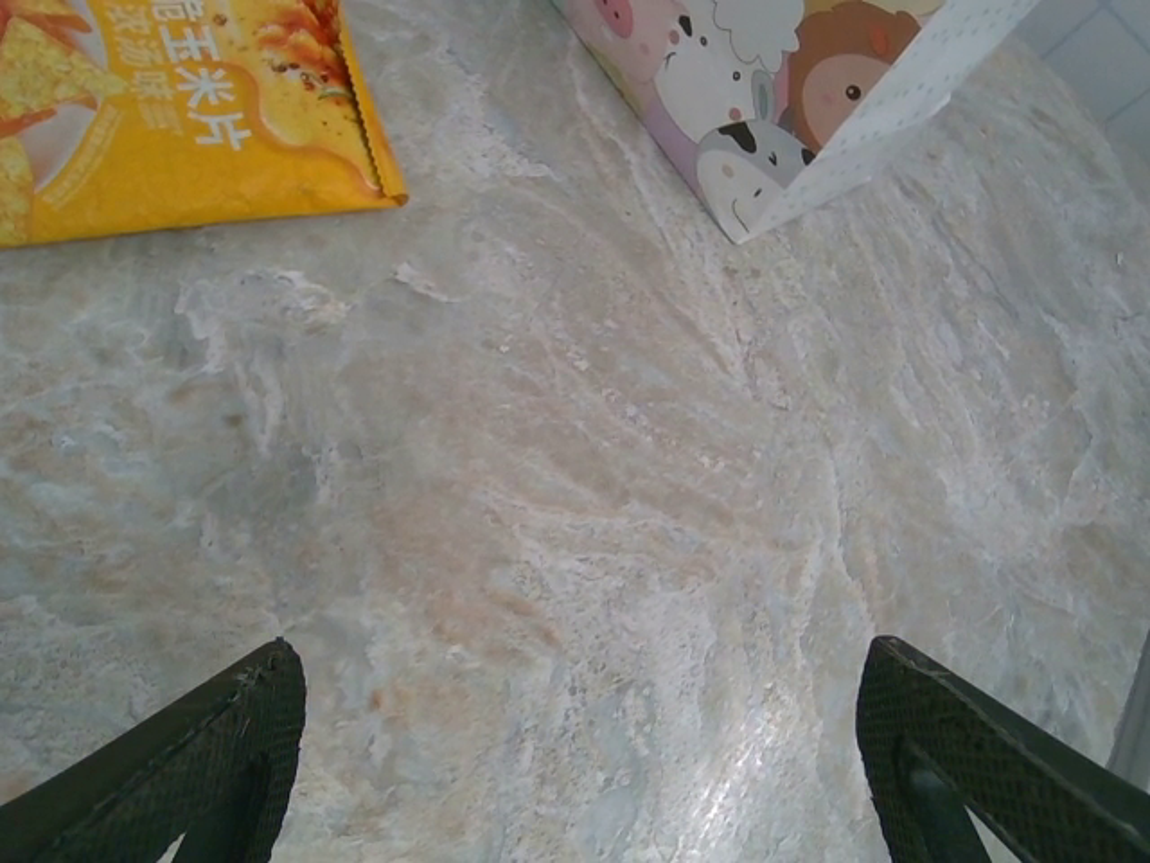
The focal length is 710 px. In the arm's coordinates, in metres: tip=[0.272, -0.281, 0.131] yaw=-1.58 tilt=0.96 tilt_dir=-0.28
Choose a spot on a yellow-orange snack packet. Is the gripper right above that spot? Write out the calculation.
Yellow-orange snack packet: at (180, 108)
Where the gripper would land: (425, 719)
Gap right in the image ≈ -0.098 m
Gap up in the image ≈ 0.179 m
Image right, in the arm's axes = (cos(yaw), sin(yaw)) = (cos(-1.58), sin(-1.58)) = (-0.009, -1.000)
Image up, in the arm's axes = (-sin(yaw), cos(yaw)) = (1.000, -0.009)
Move = gap right · image right + gap up · image up = -0.098 · (-0.009, -1.000) + 0.179 · (1.000, -0.009) = (0.180, 0.096) m
Goal = tip + move = (0.272, -0.281) + (0.180, 0.096) = (0.452, -0.185) m
Distance to move = √(0.180² + 0.096²) = 0.204 m
Lined up (within 0.02 m)? 0.204 ≥ 0.02, so no
